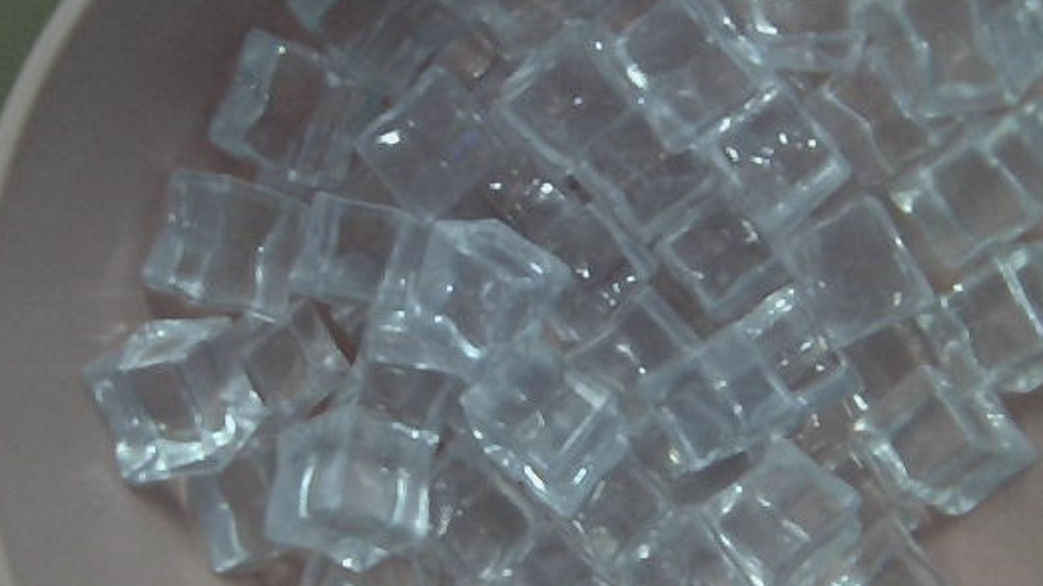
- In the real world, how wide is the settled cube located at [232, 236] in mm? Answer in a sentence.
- That'd be about 25 mm.
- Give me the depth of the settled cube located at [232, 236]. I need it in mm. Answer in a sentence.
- I'd estimate 176 mm.
